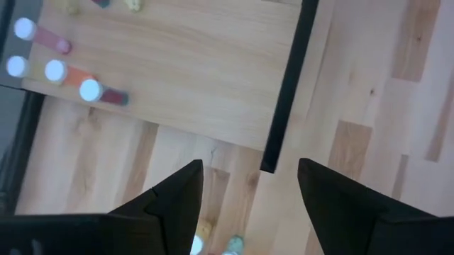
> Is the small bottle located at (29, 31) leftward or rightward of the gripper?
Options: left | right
left
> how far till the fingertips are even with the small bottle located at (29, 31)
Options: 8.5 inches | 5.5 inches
8.5 inches
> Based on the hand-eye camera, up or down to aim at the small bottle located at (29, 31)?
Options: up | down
up
